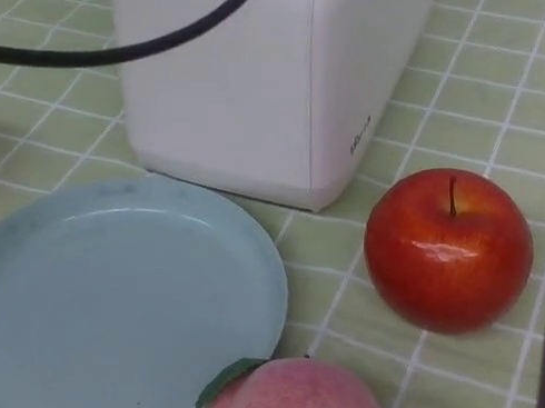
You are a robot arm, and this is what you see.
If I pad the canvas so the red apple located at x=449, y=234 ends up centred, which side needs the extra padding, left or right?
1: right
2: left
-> 1
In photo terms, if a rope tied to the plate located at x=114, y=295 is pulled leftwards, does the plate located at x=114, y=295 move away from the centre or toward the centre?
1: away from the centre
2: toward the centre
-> 1
